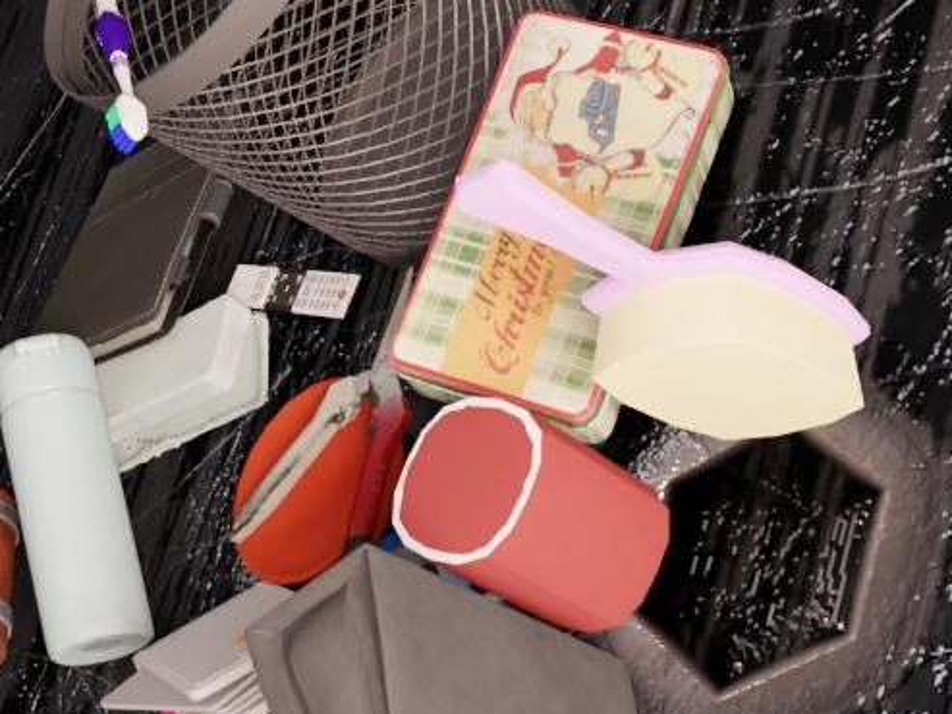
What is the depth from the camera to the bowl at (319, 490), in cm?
98.2
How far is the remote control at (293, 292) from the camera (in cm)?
110.0
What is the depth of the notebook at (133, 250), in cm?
120.6
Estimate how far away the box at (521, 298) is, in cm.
88.5
